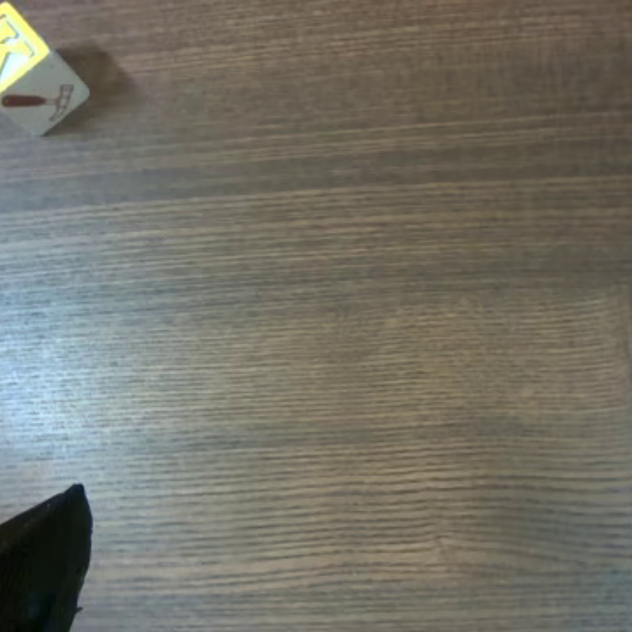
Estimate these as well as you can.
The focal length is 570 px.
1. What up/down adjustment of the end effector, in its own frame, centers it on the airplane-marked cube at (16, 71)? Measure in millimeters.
Up by 66 millimeters.
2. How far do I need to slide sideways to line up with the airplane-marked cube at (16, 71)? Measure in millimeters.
Left by 130 millimeters.
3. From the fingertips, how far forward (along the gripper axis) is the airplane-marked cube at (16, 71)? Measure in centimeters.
~15.5 centimeters.
